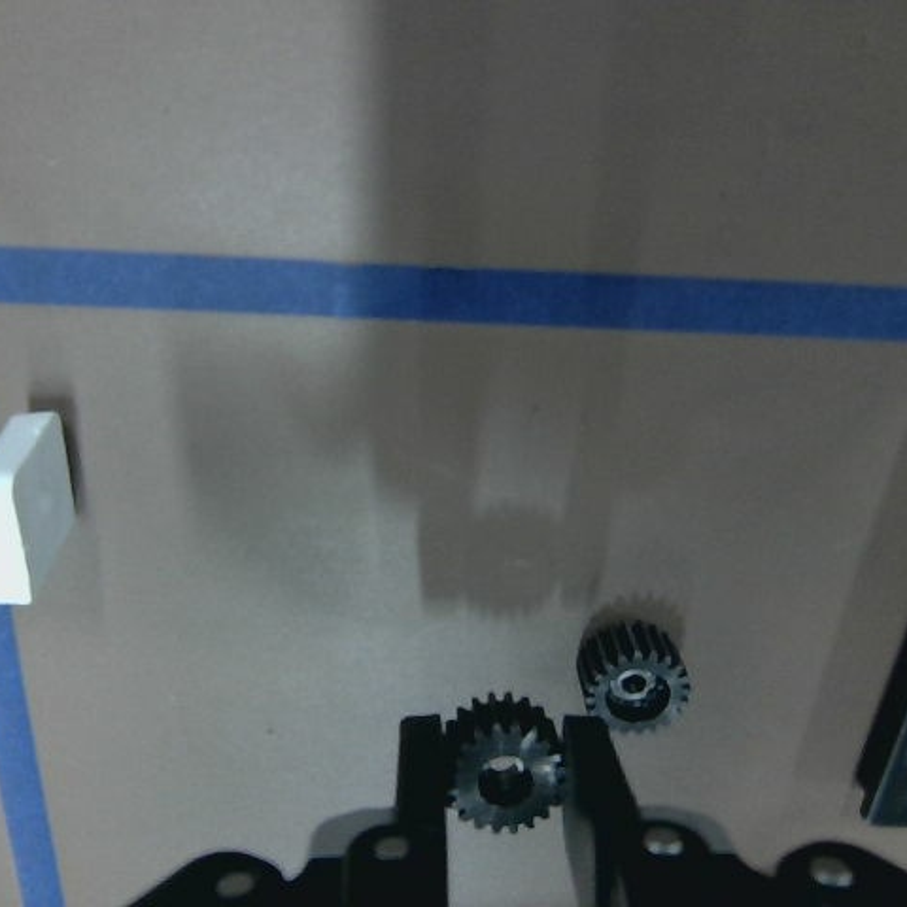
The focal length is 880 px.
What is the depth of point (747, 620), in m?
0.184
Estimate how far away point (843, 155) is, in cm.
14.7
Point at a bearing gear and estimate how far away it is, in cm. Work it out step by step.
Location: (501, 737)
Endpoints: (501, 697), (508, 827)
Size in pixels = √((508 − 501)² + (827 − 697)²) = 130 px
Physical size ≈ 2.1 cm
Distance = focal length × physical size ÷ size in pixels = 880 × 2.1 ÷ 130 = 14.2 cm
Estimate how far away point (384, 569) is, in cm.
17.8
